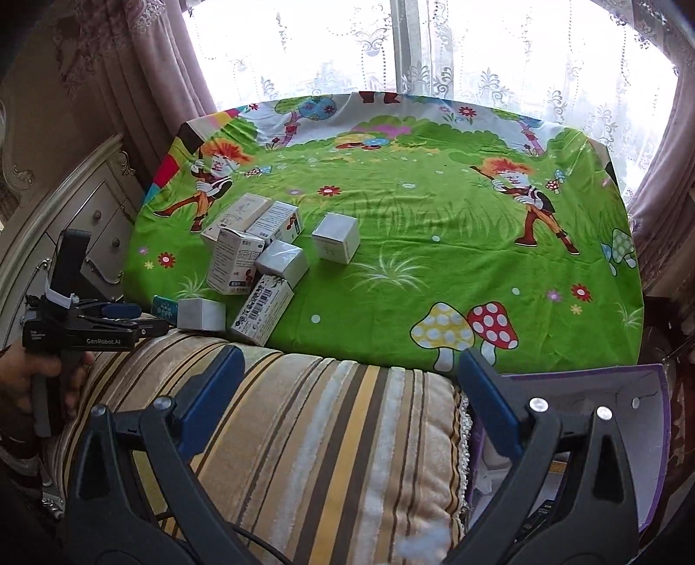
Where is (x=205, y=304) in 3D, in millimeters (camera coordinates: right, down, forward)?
(-155, 37, 251)

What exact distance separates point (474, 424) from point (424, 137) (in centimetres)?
54.3

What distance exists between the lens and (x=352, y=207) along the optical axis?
0.39 metres

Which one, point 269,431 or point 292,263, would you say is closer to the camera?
point 269,431

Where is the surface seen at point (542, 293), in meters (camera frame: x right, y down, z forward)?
(0.227, 0.028, 0.260)

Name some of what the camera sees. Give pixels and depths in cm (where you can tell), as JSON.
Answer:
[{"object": "purple open box", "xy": [608, 391]}, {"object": "cushion", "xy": [326, 434], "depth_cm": 14.7}, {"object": "bright window", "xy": [391, 48]}, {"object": "lone white cube", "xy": [336, 237], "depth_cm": 29.1}]

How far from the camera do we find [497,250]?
1.013 ft

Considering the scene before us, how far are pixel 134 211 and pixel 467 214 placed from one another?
2.981 feet

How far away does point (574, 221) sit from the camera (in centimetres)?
32.4

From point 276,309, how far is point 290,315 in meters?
0.02

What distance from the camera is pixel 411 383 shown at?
0.664 feet

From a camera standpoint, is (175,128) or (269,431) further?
(175,128)

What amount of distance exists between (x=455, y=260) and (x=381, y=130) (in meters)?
0.41

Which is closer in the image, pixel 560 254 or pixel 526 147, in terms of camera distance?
pixel 560 254

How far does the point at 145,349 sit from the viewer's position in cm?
20.4

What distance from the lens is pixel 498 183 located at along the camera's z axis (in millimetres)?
403

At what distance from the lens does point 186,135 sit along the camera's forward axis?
44.3cm

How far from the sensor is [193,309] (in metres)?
0.25
